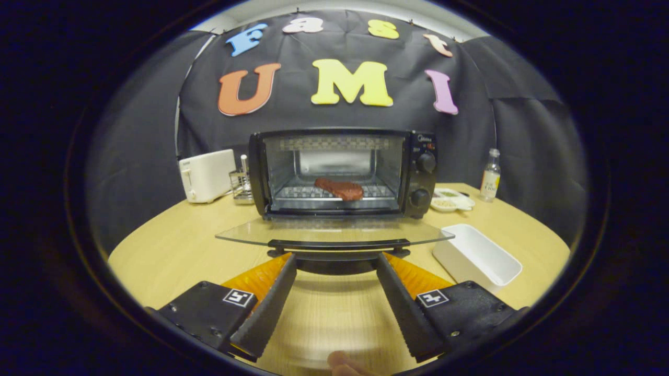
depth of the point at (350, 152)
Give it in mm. 469
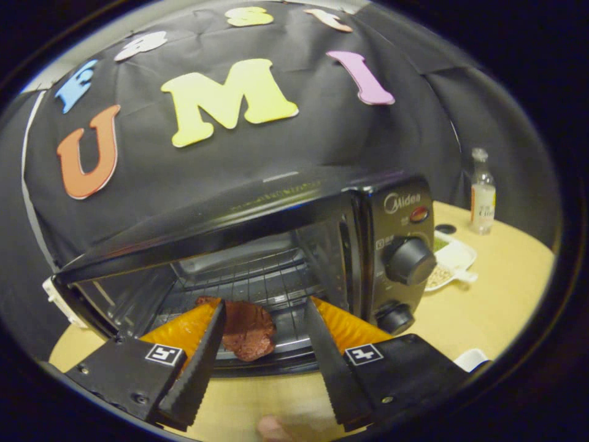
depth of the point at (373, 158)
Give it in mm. 539
